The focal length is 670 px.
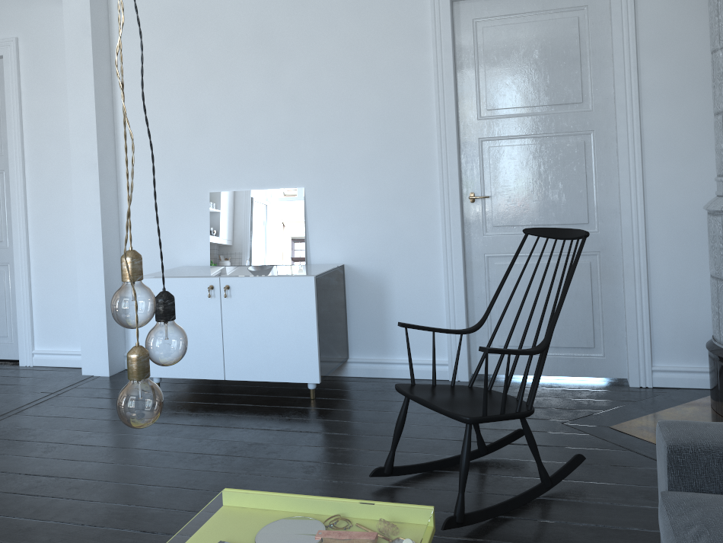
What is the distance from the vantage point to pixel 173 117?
4.60 m

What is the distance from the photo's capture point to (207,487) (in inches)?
116

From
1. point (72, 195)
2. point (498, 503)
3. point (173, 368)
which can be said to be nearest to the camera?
point (498, 503)

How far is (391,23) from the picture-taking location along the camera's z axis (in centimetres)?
408

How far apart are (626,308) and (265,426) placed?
2.13 meters

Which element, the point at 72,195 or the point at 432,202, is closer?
the point at 432,202

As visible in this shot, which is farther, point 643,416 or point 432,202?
point 432,202

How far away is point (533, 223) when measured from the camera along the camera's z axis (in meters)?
4.06

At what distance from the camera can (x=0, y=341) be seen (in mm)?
5340

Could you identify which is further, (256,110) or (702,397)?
(256,110)

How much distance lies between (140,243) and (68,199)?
678mm

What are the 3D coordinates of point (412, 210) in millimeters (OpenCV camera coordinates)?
(319, -384, 4205)

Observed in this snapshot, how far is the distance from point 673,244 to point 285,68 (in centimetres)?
262

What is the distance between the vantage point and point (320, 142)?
4.32 m

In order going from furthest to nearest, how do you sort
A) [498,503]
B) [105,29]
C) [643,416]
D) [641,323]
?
[105,29], [641,323], [643,416], [498,503]

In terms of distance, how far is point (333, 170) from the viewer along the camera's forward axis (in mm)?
4317

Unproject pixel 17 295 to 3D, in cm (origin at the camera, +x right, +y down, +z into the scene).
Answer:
(-259, 18, 513)

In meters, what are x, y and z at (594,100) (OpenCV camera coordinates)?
(1.38, -1.01, 3.85)

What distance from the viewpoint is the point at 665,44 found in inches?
144

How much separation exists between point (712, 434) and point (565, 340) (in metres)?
2.17

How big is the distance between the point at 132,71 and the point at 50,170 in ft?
3.27

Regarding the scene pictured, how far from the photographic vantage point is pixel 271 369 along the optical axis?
4005mm

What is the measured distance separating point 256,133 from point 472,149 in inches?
56.8
